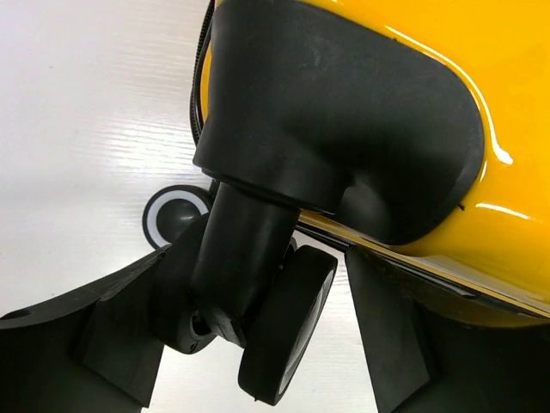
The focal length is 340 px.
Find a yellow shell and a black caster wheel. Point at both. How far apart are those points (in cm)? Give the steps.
Yellow shell: at (490, 77), depth ~ 7.6 cm
Black caster wheel: at (288, 331), depth ~ 9.5 cm
Gap across the image ~ 7.9 cm
Depth gap = 9.5 - 7.6 = 1.9 cm
Straight-line distance = sqrt(gap across the image**2 + depth gap**2) = sqrt(7.9**2 + 1.9**2) = 8.1 cm
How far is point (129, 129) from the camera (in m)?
0.277
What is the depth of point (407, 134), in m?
0.079
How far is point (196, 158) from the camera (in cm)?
9.1
